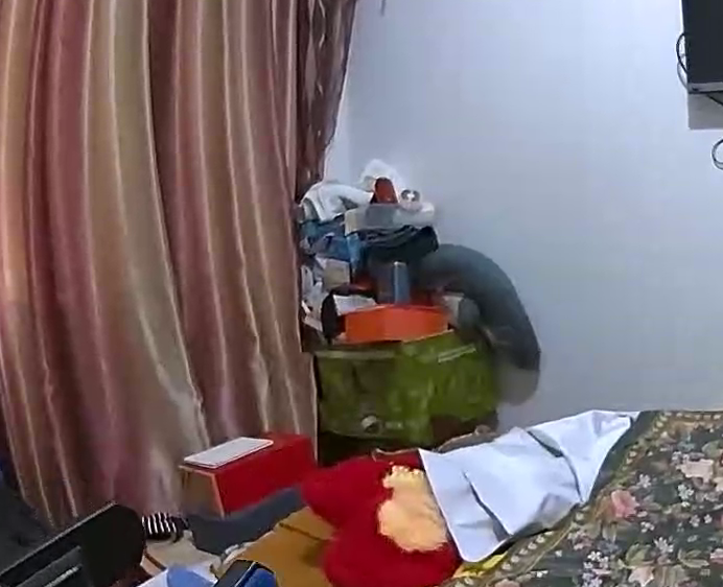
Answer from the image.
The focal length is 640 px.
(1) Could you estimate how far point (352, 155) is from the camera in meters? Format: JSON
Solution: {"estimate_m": 2.6}
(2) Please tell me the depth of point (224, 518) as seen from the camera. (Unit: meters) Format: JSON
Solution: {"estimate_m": 1.3}
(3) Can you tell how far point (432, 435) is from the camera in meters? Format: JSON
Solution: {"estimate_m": 1.9}
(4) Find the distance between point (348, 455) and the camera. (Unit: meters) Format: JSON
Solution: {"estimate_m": 2.1}
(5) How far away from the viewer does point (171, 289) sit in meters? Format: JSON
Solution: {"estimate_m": 2.0}
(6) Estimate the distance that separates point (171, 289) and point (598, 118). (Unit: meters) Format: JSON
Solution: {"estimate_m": 1.4}
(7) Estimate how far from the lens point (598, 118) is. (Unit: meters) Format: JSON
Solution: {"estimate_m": 1.8}
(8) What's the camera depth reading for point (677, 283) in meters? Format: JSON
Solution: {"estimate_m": 1.7}
